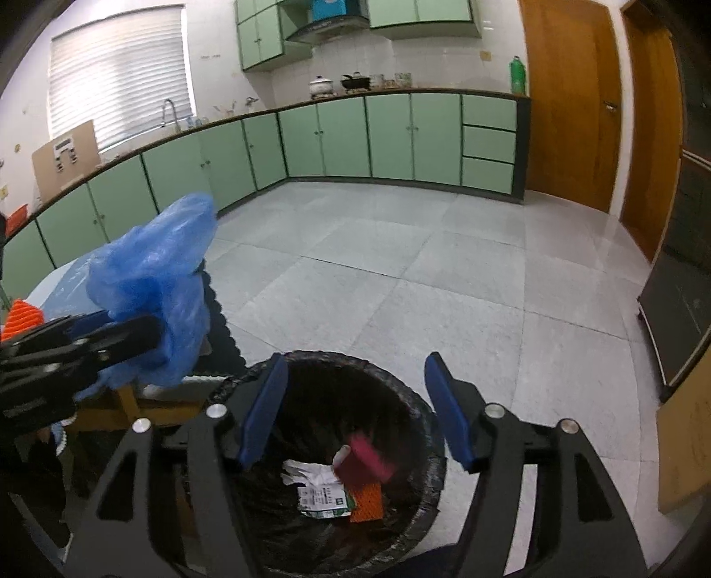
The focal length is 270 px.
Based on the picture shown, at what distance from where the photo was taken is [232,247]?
1436 mm

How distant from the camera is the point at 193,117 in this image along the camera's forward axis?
1800 millimetres

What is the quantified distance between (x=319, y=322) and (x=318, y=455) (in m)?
0.496

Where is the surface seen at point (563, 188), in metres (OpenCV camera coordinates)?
(1.729, -0.850, 1.668)

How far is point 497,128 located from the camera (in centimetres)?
135.3

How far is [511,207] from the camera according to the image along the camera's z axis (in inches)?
60.39

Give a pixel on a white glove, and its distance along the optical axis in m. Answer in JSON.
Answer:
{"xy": [303, 472], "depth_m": 0.398}

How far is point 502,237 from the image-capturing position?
1218mm

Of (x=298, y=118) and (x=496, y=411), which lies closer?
(x=496, y=411)

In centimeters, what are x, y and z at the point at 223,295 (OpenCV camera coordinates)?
(-57.2, 2.4, 107.1)

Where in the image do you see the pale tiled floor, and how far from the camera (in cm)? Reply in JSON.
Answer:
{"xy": [400, 276], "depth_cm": 104.5}

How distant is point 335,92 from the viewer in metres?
2.114

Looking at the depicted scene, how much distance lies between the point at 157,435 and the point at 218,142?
227.1 cm

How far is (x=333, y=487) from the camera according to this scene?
374 mm

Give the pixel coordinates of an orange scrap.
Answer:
(366, 506)

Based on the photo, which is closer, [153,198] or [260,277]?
[260,277]

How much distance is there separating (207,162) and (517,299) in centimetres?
214.9

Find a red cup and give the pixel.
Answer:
(366, 461)

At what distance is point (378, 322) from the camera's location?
86.0cm

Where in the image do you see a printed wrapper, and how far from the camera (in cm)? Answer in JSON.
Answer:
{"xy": [323, 499], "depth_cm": 35.4}

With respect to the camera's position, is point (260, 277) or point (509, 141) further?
point (509, 141)

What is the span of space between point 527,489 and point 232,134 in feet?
8.493
